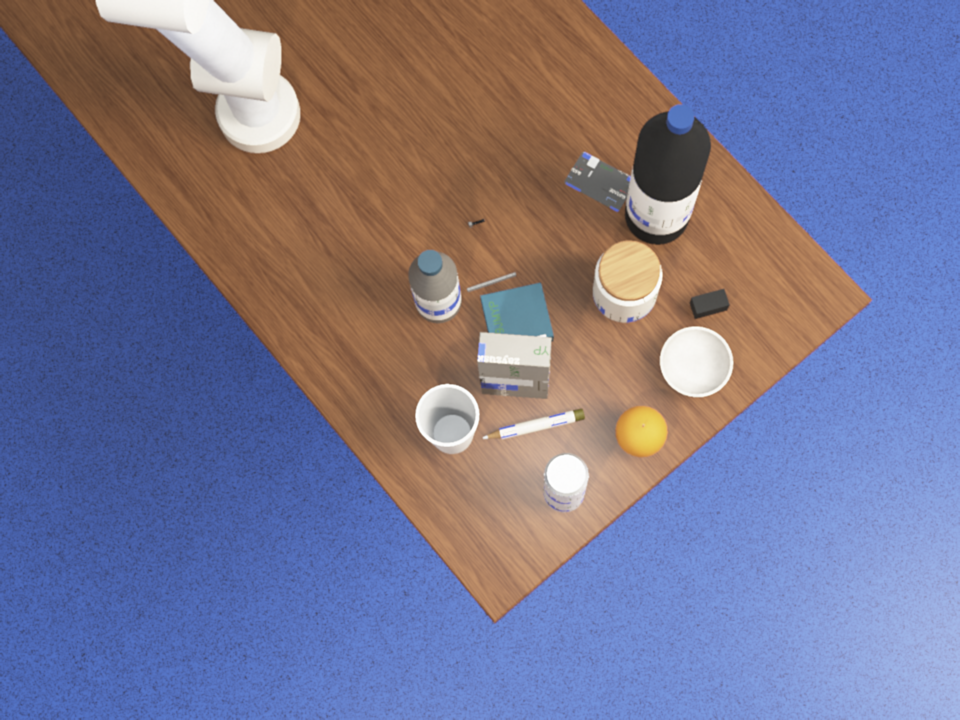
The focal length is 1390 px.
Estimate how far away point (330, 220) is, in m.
1.900
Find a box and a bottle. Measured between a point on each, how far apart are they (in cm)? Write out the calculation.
Box: pixel (514, 365), depth ~ 167.0 cm
Bottle: pixel (666, 175), depth ~ 164.8 cm
Offset across the image ~ 28.9 cm
Depth offset = 167.0 - 164.8 = 2.2 cm
Total distance = sqrt(offset across the image**2 + depth offset**2) = sqrt(28.9**2 + 2.2**2) = 29.0 cm
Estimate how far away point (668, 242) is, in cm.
187.2
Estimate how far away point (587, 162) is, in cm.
190.8
